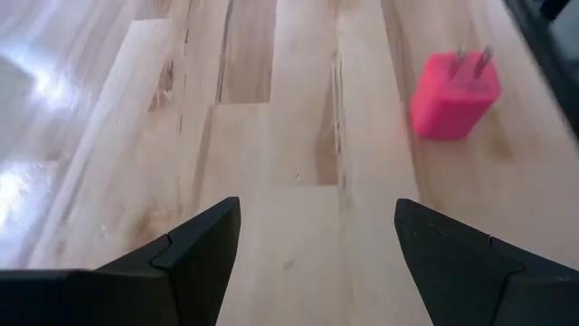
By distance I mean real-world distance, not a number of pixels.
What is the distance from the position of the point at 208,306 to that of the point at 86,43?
27.7 cm

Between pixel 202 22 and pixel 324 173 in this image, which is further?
pixel 202 22

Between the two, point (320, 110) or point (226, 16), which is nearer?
point (320, 110)

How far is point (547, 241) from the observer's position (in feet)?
0.481

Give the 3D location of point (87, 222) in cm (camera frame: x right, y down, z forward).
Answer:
(-12.2, 3.4, 17.4)

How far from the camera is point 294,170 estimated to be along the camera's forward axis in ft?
0.584

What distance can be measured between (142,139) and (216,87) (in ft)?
0.209

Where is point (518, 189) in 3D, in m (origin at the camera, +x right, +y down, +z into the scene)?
(0.126, 0.013, 0.160)

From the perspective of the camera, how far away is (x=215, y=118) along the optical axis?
20.2cm

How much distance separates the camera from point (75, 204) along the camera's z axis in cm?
18.0

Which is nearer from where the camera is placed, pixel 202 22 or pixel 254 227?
pixel 254 227

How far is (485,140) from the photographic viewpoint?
0.578ft

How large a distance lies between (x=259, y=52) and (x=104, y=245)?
0.556 feet

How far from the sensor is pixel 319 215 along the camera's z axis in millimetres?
164

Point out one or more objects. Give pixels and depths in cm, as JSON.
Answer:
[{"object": "pink cube-shaped plug block", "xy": [452, 91], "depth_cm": 14.8}]

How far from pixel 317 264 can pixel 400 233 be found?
61 millimetres

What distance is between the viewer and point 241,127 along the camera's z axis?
0.197 metres

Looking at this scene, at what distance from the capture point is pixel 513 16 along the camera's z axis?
0.224 m
